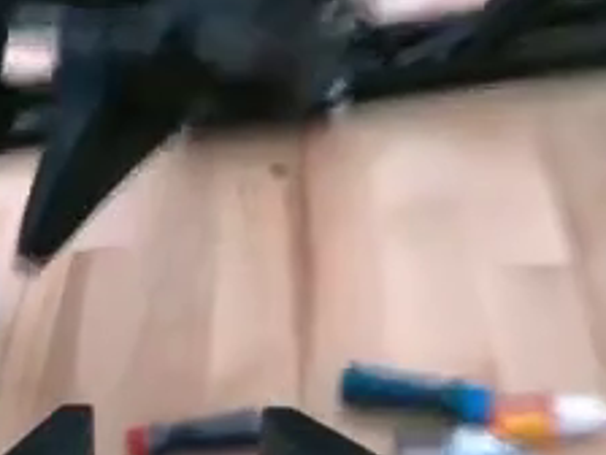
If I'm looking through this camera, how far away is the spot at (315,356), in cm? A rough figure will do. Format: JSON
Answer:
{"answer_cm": 46}
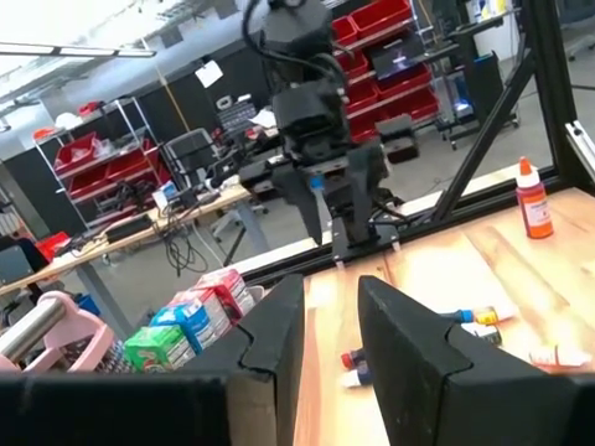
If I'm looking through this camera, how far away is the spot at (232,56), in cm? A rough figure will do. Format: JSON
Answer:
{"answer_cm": 464}
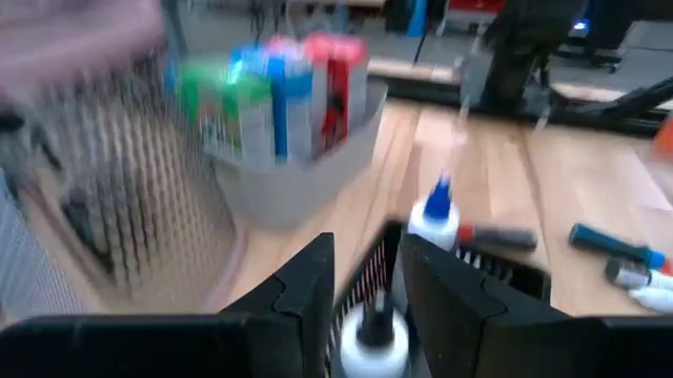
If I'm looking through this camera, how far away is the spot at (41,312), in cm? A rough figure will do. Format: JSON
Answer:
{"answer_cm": 18}
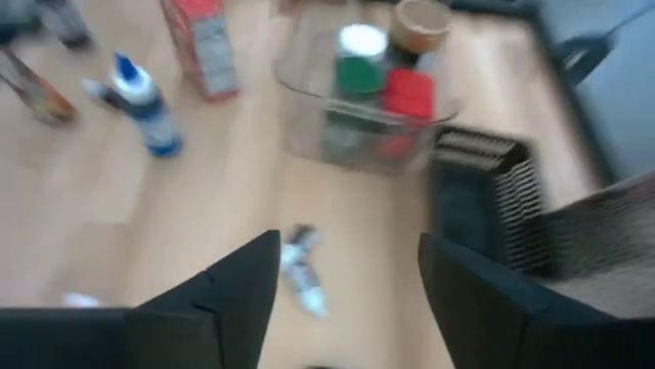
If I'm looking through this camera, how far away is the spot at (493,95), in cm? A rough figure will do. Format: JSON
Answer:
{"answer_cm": 46}
